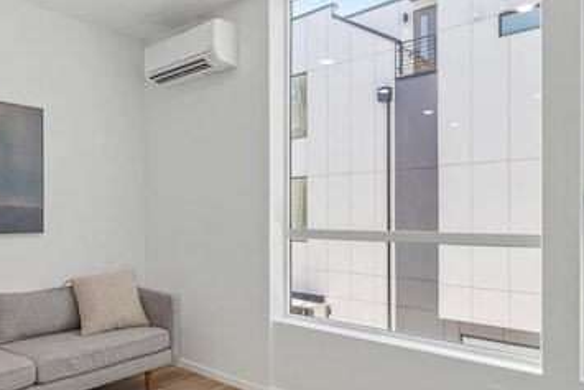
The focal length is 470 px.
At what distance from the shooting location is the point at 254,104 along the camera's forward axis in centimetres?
333

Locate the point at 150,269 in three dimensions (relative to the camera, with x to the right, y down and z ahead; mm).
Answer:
(-1235, 644, 3934)

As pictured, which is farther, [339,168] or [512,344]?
[339,168]

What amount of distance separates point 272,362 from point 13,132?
238cm

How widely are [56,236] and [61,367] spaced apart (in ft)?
3.82

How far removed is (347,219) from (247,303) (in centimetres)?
92

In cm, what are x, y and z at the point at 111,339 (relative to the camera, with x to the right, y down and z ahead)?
(-115, 92, 281)

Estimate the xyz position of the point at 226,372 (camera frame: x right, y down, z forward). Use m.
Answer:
(-0.50, 1.32, 3.43)

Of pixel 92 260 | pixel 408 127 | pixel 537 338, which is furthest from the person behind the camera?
pixel 92 260

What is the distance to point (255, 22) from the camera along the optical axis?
335 cm

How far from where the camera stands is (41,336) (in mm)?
2824

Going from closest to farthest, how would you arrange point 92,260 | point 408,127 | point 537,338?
point 537,338, point 408,127, point 92,260

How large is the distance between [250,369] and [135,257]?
139cm

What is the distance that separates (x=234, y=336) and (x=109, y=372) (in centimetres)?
97

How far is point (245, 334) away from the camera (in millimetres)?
3335

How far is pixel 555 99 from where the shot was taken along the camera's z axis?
2352 mm

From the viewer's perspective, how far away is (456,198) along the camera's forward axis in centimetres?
277

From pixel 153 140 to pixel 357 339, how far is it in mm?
2302

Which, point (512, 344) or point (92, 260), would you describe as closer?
point (512, 344)

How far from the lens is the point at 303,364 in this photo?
10.1 feet

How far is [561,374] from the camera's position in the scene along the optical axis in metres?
2.27

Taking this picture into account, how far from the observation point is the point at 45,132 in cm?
323

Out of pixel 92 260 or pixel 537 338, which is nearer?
pixel 537 338
